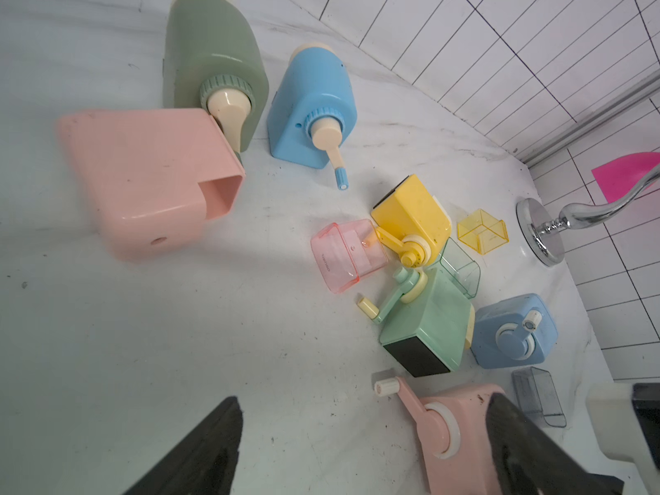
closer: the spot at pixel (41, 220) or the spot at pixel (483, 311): the spot at pixel (41, 220)
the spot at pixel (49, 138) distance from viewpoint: 0.18 m
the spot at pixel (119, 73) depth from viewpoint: 0.22 m
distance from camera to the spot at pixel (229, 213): 0.22 m
